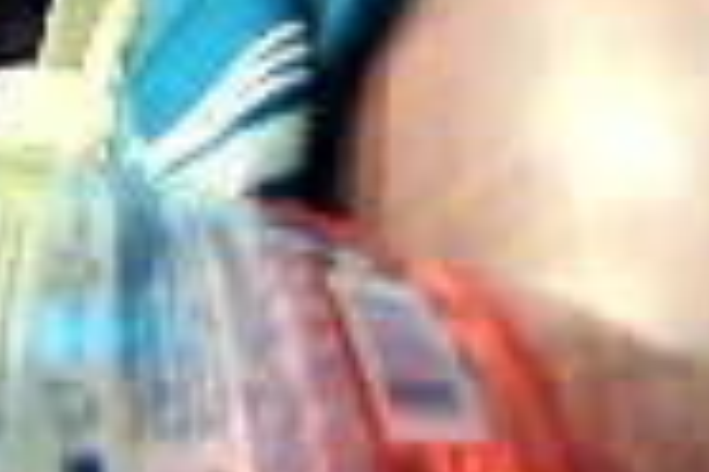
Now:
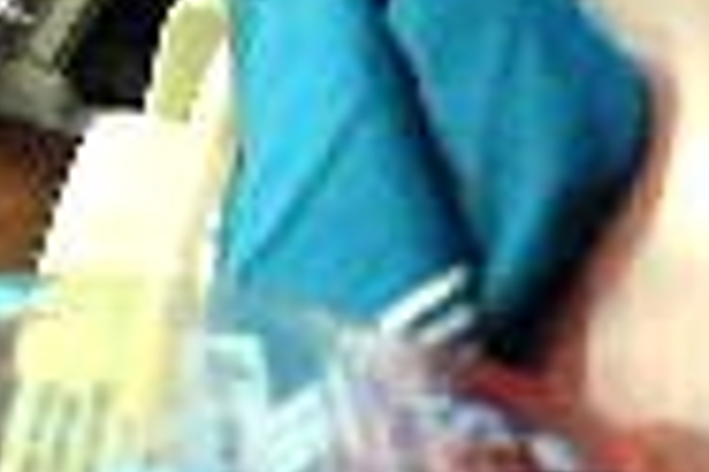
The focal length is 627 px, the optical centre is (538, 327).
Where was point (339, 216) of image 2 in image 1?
[223, 11]
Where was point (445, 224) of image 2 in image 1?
[292, 0]
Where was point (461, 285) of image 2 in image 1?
[300, 31]
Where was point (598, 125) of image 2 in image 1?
out of view
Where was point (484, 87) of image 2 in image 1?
out of view
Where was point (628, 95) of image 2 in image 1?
out of view
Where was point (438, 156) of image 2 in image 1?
out of view
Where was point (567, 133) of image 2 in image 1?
out of view
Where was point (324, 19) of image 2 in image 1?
out of view
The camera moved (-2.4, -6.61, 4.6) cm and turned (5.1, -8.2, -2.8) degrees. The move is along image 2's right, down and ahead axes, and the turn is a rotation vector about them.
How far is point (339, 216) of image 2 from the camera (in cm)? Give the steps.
Same point in image 1: (223, 11)
Lens distortion: too large to triangulate
Estimated depth ≈ 15.1 cm
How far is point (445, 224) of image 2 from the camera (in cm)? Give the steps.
Same point in image 1: (292, 0)
Lens distortion: too large to triangulate
Estimated depth ≈ 14.4 cm
